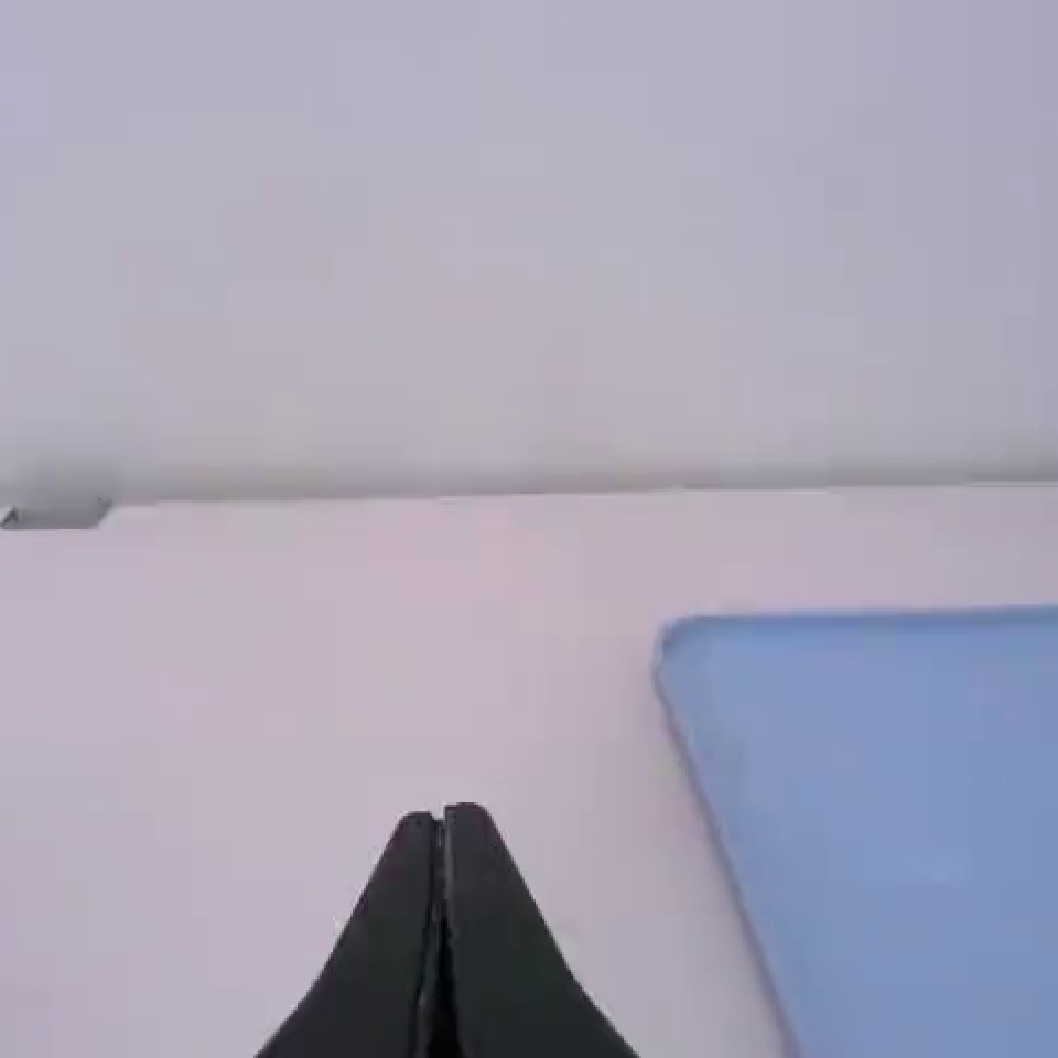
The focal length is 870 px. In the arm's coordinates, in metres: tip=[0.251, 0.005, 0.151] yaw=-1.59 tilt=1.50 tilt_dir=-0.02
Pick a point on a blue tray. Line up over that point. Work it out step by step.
Blue tray: pixel (937, 816)
Spot straight below the gripper: below the picture
Gap right in the picture ≈ 0.190 m
Gap up in the picture ≈ 0.174 m
Picture right, in the arm's axes = (cos(yaw), sin(yaw)) = (cos(-1.59), sin(-1.59)) = (-0.019, -1.000)
Picture up, in the arm's axes = (-sin(yaw), cos(yaw)) = (1.000, -0.019)
Move = gap right * picture right + gap up * picture up = 0.190 * (-0.019, -1.000) + 0.174 * (1.000, -0.019) = (0.170, -0.193) m
Target = tip + move = (0.251, 0.005) + (0.170, -0.193) = (0.421, -0.188) m
Distance to move = sqrt(0.170^2 + (-0.193)^2) = 0.257 m
Lined up before moving (within 0.02 m)? 0.257 >= 0.02, so no
